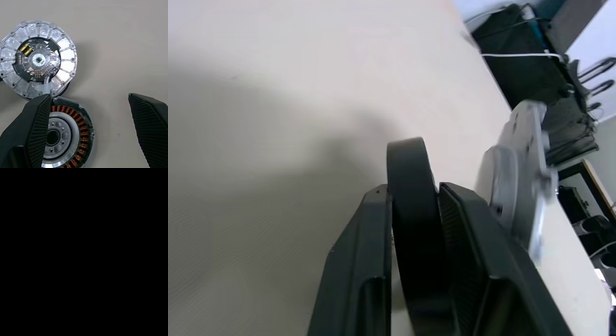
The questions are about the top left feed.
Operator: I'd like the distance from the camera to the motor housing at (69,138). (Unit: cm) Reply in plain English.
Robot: Looking through the camera, the motor housing at (69,138) is about 15.4 cm away.
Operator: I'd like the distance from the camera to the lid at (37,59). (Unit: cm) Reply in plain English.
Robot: Looking through the camera, the lid at (37,59) is about 18.0 cm away.
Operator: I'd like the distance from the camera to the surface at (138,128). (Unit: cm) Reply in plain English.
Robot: Looking through the camera, the surface at (138,128) is about 9.4 cm away.
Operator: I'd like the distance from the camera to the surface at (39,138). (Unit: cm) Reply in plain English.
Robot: Looking through the camera, the surface at (39,138) is about 7.1 cm away.
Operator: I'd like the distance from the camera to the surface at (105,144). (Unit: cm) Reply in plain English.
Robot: Looking through the camera, the surface at (105,144) is about 16.4 cm away.
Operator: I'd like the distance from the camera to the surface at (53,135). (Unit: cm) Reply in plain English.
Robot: Looking through the camera, the surface at (53,135) is about 16.1 cm away.
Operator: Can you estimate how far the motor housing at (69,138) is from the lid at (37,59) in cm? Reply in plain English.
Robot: From the lid at (37,59) to the motor housing at (69,138) it is 9.6 cm.
